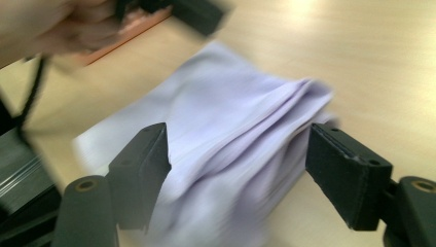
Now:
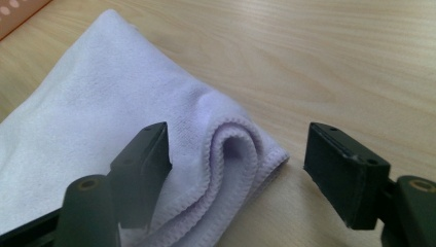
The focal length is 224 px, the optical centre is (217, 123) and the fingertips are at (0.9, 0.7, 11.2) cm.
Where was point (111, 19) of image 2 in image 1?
[217, 47]
